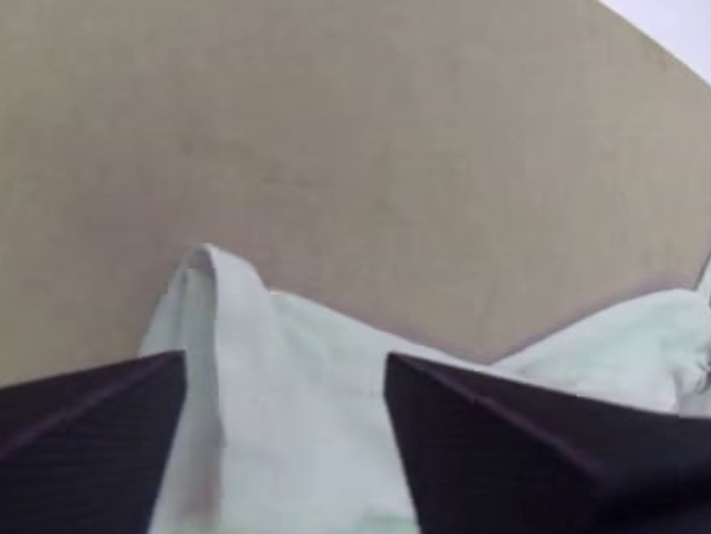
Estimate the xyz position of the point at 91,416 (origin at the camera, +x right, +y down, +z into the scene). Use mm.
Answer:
(-33, 20, 62)

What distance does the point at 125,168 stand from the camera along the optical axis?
0.154 m

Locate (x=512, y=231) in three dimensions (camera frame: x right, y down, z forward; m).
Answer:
(0.071, -0.015, 0.242)

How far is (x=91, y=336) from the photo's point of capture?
0.149 metres

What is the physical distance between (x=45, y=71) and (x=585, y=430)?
0.538 feet

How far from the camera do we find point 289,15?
0.183 meters

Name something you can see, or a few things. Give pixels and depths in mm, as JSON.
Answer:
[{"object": "t-shirt", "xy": [305, 456], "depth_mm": 178}]

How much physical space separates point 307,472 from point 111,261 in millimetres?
95

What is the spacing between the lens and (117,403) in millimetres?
71

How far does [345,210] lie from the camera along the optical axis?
0.195m

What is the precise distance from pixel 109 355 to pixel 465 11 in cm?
20.6

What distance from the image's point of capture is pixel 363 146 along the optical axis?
0.199m

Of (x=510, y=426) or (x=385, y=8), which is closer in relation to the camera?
(x=510, y=426)

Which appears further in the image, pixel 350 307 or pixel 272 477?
pixel 350 307

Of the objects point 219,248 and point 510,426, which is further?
point 219,248

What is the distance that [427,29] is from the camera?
0.217 m

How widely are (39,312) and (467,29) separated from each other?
0.208 m

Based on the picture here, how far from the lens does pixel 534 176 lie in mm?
251
